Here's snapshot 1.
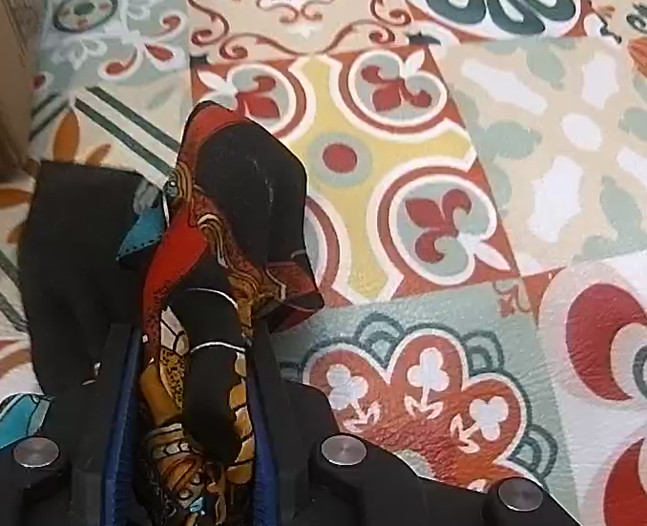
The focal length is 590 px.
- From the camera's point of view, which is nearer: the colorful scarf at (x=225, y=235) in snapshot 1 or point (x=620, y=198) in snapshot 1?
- The colorful scarf at (x=225, y=235) in snapshot 1 sits closer.
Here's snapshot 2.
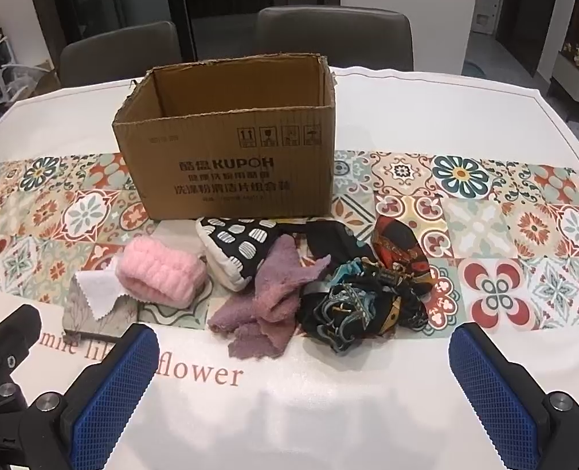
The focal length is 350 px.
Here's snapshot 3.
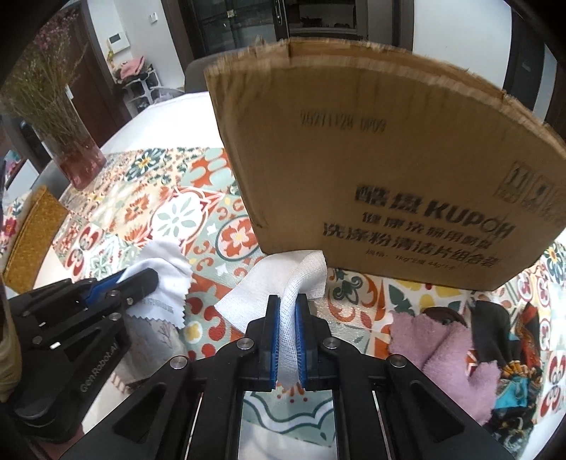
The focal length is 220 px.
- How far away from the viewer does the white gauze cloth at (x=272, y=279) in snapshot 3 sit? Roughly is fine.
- 14 centimeters from the camera.
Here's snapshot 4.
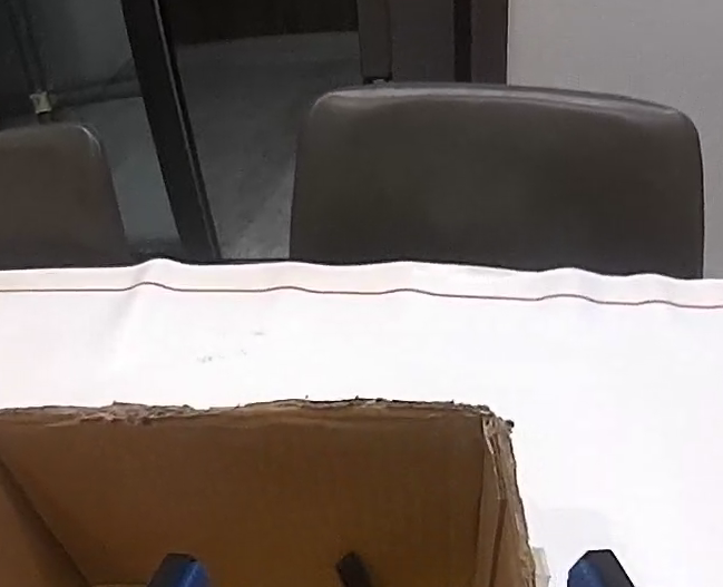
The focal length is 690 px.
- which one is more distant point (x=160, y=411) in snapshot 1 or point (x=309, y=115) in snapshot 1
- I'd go with point (x=309, y=115) in snapshot 1.
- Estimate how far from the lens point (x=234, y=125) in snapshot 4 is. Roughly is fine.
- Roughly 260 centimeters.
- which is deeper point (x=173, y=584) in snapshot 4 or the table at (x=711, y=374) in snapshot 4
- It would be the table at (x=711, y=374) in snapshot 4.
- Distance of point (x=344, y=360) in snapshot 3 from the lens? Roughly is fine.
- 7 centimeters or so.
